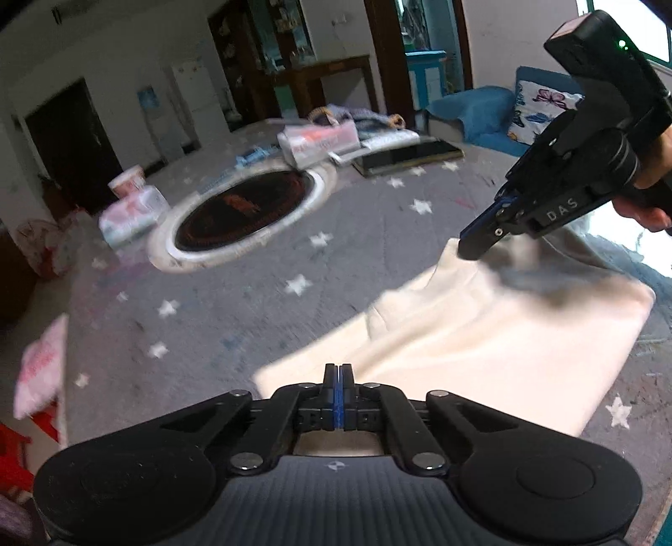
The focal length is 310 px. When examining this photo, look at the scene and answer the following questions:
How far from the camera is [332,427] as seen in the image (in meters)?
0.101

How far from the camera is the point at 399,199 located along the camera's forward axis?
353 mm

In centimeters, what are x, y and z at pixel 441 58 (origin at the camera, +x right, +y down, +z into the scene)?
(115.0, -264.3, 258.1)

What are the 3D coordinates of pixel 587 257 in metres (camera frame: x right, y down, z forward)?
(0.210, -0.032, 0.198)

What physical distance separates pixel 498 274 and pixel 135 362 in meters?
0.334

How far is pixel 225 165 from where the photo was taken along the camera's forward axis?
2.063 feet

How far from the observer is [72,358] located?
0.284m

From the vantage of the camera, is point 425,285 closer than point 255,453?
No

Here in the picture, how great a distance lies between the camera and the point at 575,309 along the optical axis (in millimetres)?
177

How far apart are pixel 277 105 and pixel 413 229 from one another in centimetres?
453.9

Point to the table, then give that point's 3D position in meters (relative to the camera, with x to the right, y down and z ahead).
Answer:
[357, 235], at (0.020, -0.061, 0.315)

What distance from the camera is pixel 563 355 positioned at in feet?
0.518

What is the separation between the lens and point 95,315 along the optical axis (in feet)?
1.102

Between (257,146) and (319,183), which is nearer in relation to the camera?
(319,183)

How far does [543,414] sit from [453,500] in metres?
0.132

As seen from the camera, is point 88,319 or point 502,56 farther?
point 502,56

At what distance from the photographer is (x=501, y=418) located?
7.5 centimetres

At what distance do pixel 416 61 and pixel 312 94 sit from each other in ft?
3.828
